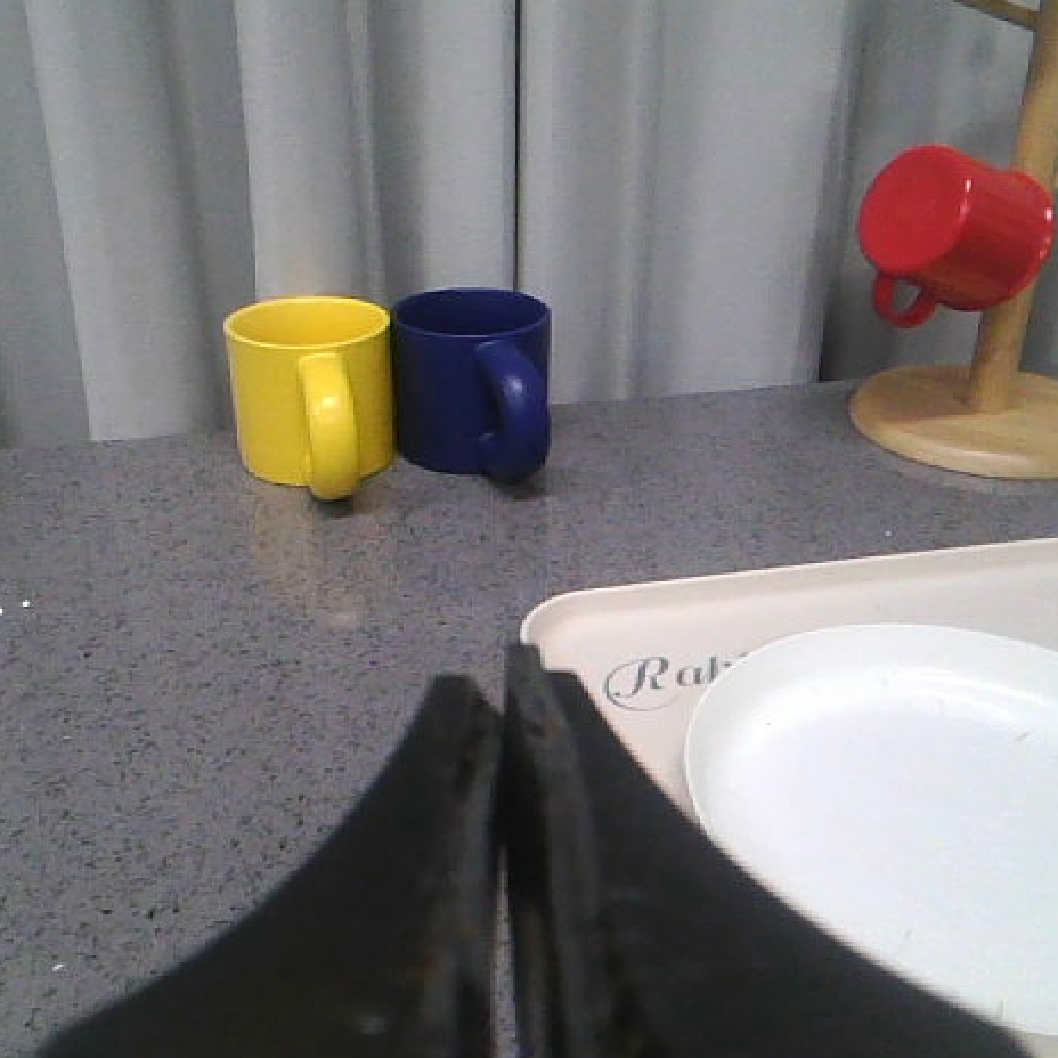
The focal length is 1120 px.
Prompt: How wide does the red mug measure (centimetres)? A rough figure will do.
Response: The red mug measures 9 cm across.

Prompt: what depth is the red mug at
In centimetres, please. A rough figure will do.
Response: The camera is separated from the red mug by 53 cm.

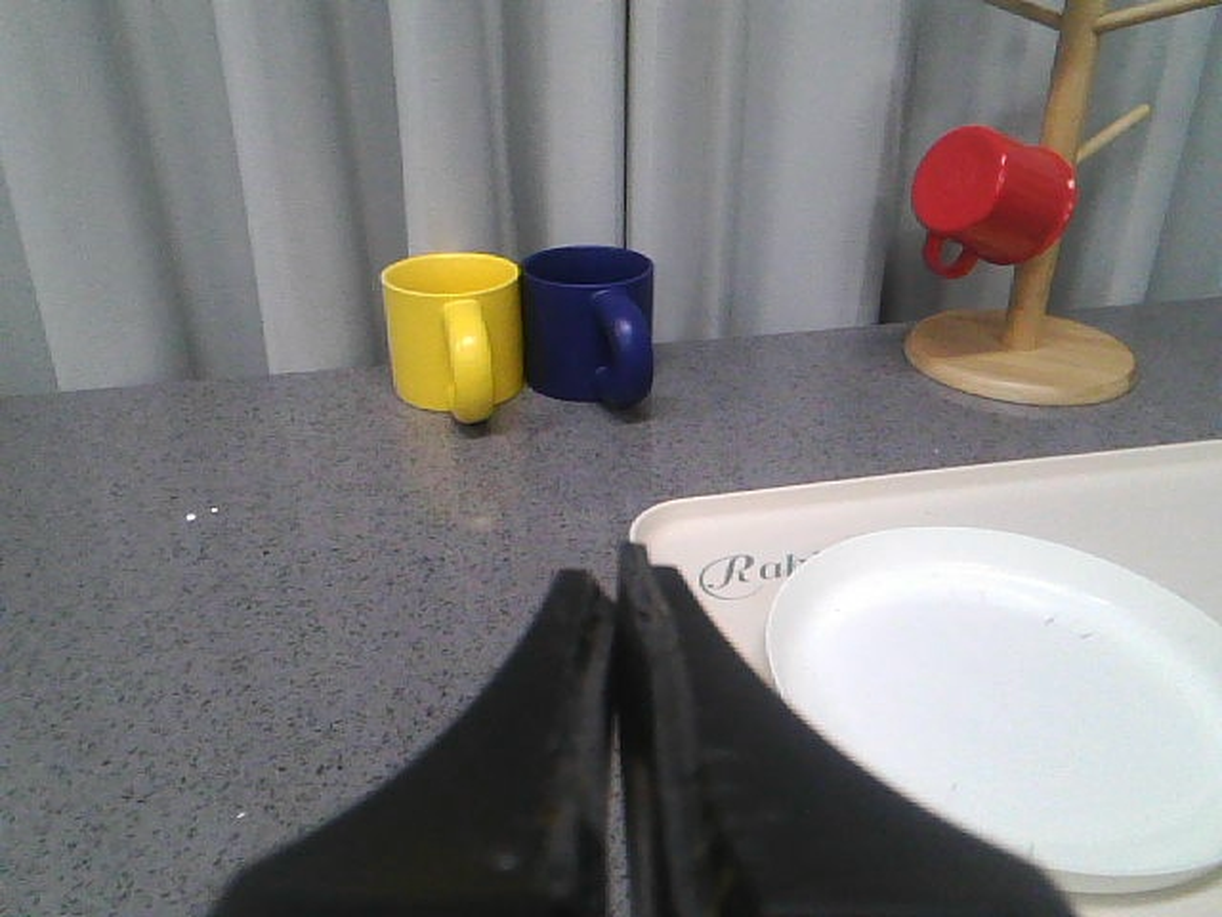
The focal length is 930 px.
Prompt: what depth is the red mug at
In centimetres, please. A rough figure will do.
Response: The camera is separated from the red mug by 54 cm.

